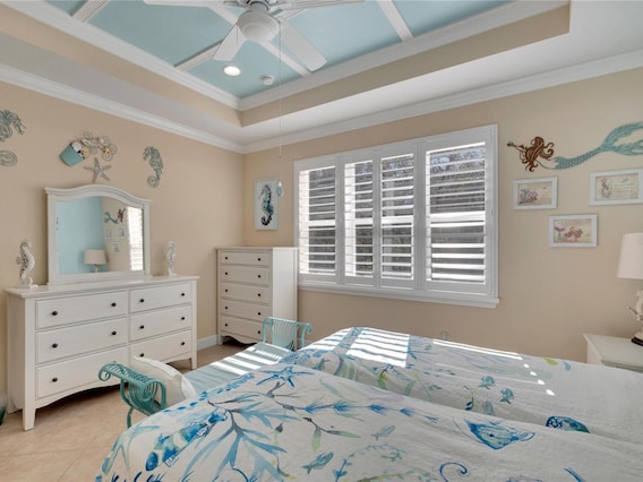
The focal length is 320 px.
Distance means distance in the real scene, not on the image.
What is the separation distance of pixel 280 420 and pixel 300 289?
9.62ft

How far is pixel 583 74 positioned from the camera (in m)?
2.52

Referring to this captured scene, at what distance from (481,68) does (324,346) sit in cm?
242

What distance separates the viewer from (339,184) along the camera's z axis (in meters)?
3.72

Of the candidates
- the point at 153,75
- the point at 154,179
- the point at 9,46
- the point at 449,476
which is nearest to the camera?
the point at 449,476

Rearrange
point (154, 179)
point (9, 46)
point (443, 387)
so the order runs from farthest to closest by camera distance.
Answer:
point (154, 179) → point (9, 46) → point (443, 387)

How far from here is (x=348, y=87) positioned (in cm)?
302

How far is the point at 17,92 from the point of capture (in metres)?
2.56

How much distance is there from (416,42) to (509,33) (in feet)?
2.18

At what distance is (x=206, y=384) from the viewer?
202cm

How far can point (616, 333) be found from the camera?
244 cm

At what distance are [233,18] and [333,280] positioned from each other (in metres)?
2.66

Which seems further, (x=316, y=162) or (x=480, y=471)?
(x=316, y=162)

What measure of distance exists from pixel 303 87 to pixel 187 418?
306 cm

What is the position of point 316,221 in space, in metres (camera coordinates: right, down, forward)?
(-0.07, -0.24, 3.92)

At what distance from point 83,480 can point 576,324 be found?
3.52 metres

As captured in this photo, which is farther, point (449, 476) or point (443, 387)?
point (443, 387)

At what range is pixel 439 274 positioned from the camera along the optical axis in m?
3.11

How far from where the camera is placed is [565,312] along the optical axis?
2612 millimetres

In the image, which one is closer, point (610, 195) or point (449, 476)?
point (449, 476)

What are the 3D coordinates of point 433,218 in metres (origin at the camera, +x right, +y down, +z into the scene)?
(1.08, -0.21, 3.14)

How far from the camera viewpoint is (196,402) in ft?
4.12

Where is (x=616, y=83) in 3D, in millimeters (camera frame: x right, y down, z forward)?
(2187, -1174, 2436)
